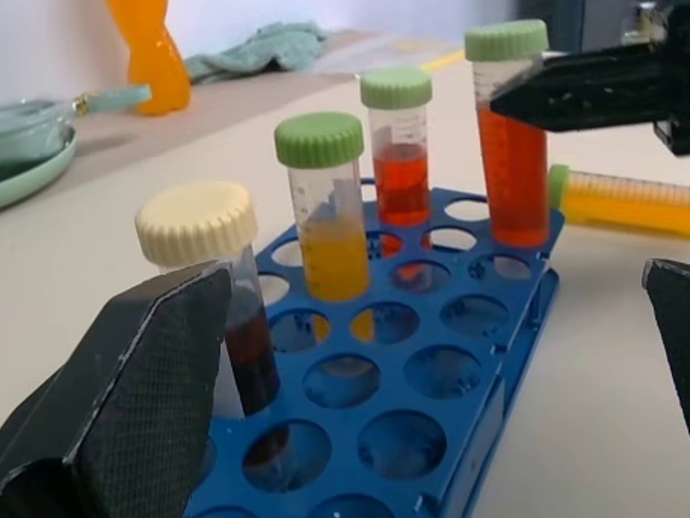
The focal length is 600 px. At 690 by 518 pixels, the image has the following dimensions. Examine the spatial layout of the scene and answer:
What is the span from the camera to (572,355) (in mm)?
259

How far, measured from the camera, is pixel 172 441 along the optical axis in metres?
0.077

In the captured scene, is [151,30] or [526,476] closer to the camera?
[526,476]

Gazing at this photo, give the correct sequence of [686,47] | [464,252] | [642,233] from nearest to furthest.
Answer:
[686,47]
[464,252]
[642,233]

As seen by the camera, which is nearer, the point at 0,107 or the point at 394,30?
the point at 0,107

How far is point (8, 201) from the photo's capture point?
48.8cm

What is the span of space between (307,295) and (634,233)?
0.676ft

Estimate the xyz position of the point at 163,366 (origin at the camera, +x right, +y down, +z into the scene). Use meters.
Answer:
(-0.022, 0.013, 0.076)

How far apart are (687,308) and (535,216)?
0.192 meters

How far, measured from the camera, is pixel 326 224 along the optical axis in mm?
239

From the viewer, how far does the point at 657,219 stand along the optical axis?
34.7 centimetres

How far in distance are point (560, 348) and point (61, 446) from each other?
242mm

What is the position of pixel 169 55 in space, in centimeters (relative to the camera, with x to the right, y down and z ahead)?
(-18.9, -22.2, 64.9)

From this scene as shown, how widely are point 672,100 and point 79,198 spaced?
441 millimetres

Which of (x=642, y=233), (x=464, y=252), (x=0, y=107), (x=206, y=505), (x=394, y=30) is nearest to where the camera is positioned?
(x=206, y=505)

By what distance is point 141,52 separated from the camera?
0.634 metres

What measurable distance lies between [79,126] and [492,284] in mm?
560

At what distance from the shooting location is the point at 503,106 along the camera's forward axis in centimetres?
23.9

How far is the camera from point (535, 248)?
0.273 m

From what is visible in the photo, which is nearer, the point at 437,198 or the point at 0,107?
the point at 437,198

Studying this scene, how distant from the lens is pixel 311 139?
0.712 feet

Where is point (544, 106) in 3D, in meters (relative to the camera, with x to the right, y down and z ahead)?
(0.081, -0.061, 0.232)

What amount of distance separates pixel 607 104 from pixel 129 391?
0.215 metres
